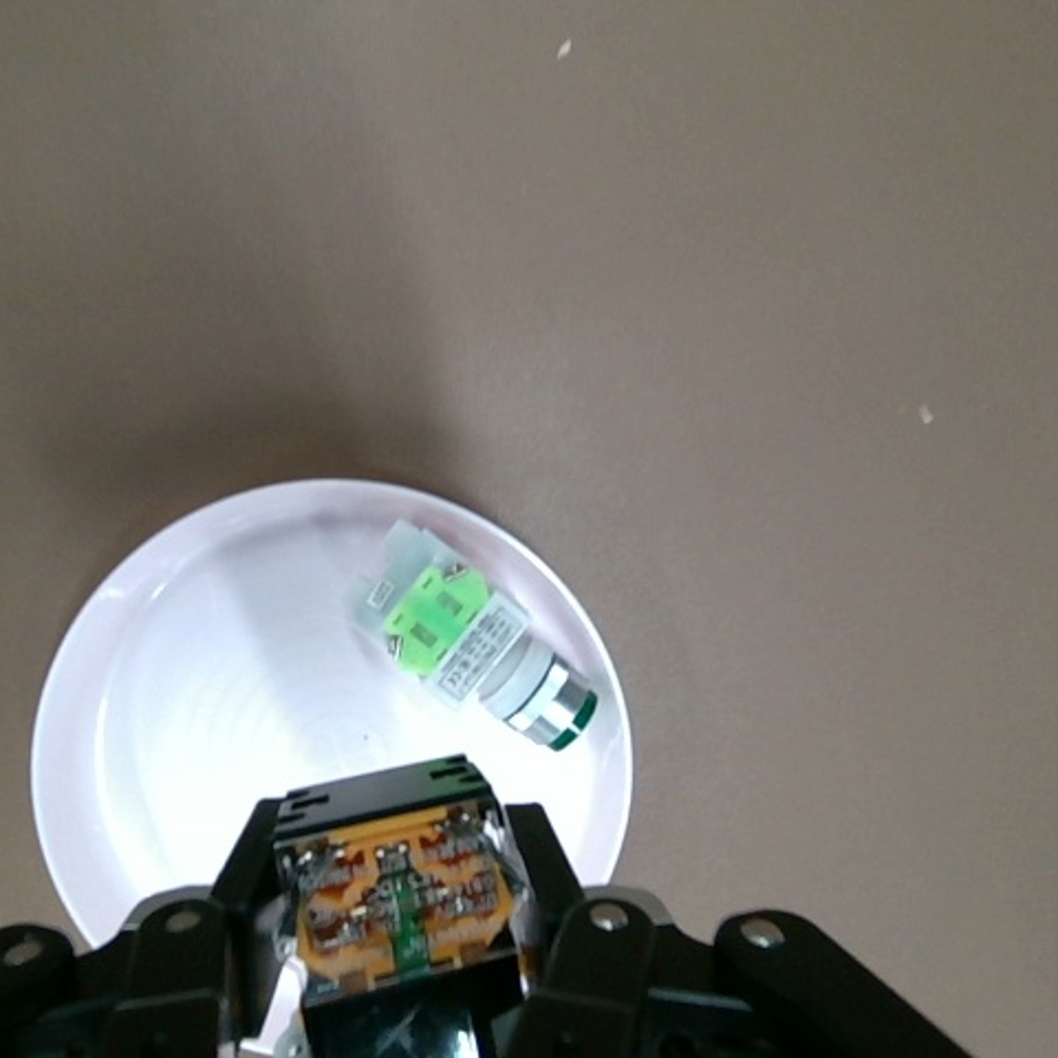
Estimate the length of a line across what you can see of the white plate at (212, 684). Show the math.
Real size ≈ 17.8 cm
Edge pixels: (36, 731), (612, 663)
Size in pixels = √((612 − 36)² + (731 − 663)²) = 580 px
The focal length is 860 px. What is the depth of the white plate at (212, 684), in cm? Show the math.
Distance = focal length × real size / size in pixels = 860 × 17.8 / 580 = 26.4 cm
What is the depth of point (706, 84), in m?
0.271
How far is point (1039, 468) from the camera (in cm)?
28.7
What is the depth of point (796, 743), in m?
0.290
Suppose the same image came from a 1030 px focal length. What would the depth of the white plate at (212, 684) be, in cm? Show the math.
Distance = focal length × real size / size in pixels = 1030 × 17.8 / 580 = 31.6 cm
